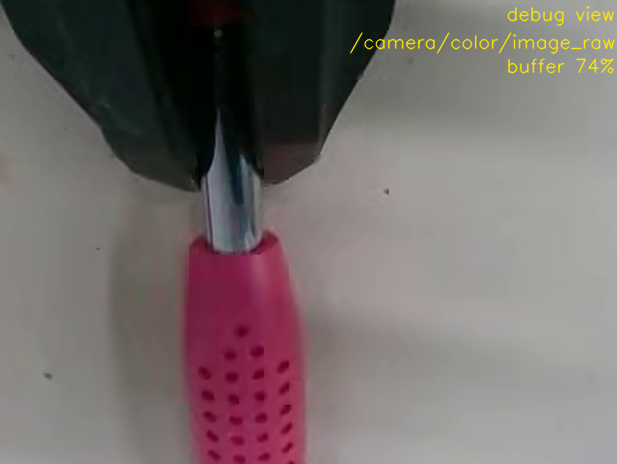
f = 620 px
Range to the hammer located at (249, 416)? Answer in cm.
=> About 10.1 cm.
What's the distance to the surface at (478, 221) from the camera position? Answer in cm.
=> About 10.5 cm.
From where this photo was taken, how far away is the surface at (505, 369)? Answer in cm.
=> About 11.6 cm.
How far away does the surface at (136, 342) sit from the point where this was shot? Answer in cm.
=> About 11.2 cm.
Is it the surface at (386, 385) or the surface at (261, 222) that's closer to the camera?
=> The surface at (261, 222).
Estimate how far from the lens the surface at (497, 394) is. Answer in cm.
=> About 11.8 cm.
